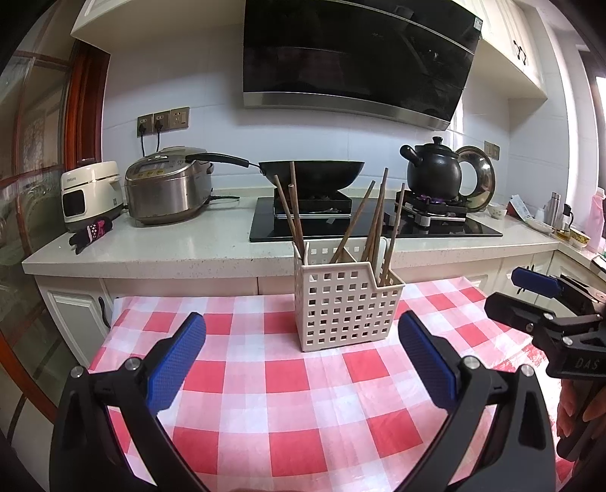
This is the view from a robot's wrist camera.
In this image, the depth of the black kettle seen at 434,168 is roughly 64 cm.
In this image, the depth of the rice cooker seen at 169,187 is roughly 53 cm.
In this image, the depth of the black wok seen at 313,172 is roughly 56 cm.
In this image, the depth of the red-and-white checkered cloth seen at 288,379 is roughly 27 cm.
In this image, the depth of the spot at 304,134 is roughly 87 cm.
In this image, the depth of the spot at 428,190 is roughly 68 cm.
